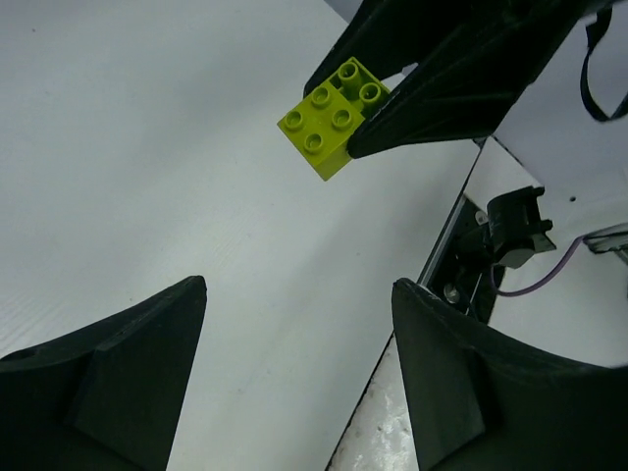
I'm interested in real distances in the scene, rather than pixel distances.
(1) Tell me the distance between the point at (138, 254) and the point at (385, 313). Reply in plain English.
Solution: roughly 30.1cm
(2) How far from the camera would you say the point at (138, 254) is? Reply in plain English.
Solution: Roughly 38.9cm.
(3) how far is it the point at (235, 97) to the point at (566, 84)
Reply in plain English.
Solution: roughly 53.8cm
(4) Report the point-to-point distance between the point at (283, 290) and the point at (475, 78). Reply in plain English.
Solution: About 32.6cm, straight-line.
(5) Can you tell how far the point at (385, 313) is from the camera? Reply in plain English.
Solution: About 49.4cm from the camera.
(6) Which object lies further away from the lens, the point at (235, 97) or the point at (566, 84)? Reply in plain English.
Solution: It would be the point at (566, 84).
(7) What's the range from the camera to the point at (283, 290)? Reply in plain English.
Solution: I'd estimate 44.4cm.
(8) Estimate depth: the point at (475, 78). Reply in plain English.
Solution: Estimated at 16.0cm.
